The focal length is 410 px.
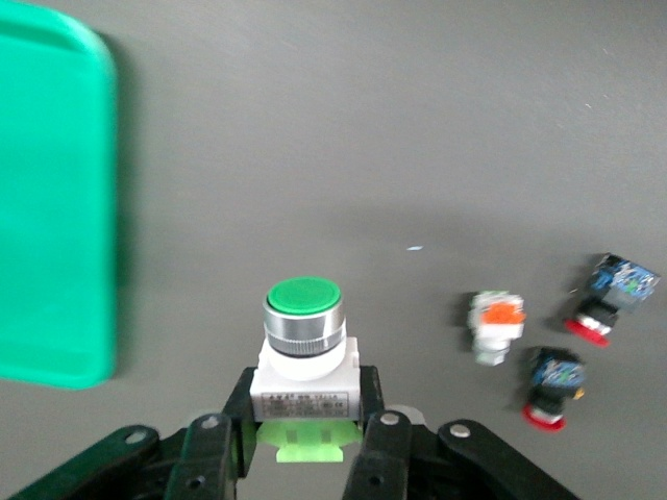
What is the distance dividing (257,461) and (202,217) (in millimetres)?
284

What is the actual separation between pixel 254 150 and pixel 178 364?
0.760 feet

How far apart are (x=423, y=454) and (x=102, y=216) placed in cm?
32.3

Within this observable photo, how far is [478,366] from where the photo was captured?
401 mm

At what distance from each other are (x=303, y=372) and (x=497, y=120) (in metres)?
0.282

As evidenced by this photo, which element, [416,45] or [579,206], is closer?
[416,45]

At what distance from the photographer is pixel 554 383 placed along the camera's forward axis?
372mm

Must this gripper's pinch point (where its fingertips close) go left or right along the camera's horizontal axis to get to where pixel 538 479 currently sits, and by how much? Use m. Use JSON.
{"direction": "right", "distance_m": 0.056}

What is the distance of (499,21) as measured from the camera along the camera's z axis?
0.991 ft

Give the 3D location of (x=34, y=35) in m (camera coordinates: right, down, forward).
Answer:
(-0.232, -0.168, 0.309)

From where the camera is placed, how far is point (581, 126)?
1.065 feet

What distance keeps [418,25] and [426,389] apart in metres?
0.331

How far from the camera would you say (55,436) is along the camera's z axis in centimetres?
44.9

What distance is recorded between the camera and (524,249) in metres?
0.360

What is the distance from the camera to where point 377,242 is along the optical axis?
363 mm

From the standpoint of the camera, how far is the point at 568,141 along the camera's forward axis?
1.078ft

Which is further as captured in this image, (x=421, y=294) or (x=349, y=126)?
(x=421, y=294)

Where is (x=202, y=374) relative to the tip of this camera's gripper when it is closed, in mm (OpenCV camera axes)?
(-128, 62, 251)

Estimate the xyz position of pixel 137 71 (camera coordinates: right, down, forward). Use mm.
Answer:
(-160, -147, 321)

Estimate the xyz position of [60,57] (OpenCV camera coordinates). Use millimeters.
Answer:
(-219, -157, 319)

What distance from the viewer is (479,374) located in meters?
0.404

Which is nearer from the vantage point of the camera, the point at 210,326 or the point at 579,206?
the point at 579,206

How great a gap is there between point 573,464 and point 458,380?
0.172 metres

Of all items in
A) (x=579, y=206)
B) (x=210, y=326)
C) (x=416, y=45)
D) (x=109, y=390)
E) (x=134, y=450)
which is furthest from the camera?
(x=109, y=390)

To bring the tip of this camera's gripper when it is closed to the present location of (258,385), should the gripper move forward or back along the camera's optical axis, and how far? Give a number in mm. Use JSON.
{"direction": "back", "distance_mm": 31}

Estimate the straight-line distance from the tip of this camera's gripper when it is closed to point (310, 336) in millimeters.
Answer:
53

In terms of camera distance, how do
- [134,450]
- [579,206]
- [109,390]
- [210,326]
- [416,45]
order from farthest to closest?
[109,390] > [210,326] > [579,206] > [416,45] > [134,450]
